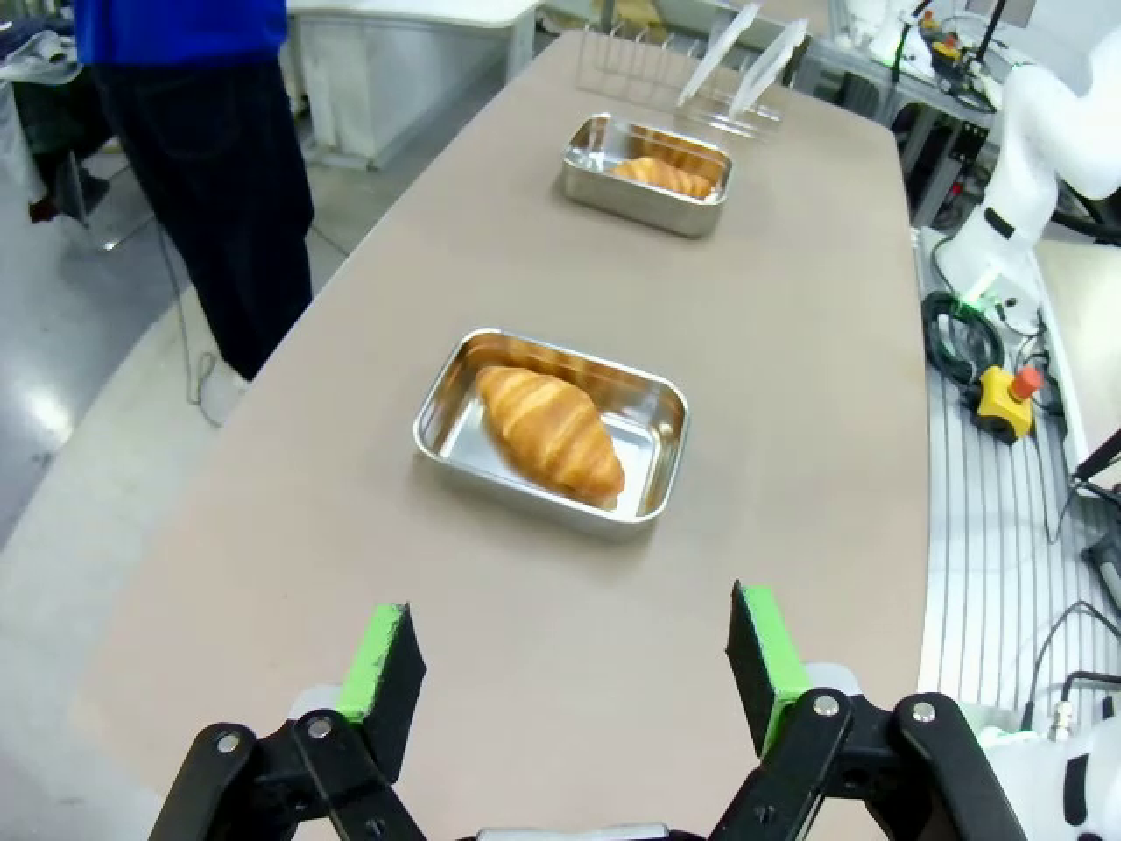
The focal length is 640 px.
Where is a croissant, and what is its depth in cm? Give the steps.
Position in the image: (547, 421)
Edges: (513, 456), (592, 404)
Apparent size = √((592 − 513)² + (456 − 404)²) = 95 px
Actual size ≈ 7.1 cm
Depth = focal length × actual size ÷ apparent size = 640 × 7.1 ÷ 95 = 47.8 cm
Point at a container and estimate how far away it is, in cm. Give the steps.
Position in the image: (643, 410)
Edges: (526, 506), (577, 353)
Apparent size = √((577 − 526)² + (506 − 353)²) = 161 px
Actual size ≈ 12.4 cm
Depth = focal length × actual size ÷ apparent size = 640 × 12.4 ÷ 161 = 49.3 cm
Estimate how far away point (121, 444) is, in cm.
144.6
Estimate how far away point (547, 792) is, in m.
0.360
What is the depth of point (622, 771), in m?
0.371
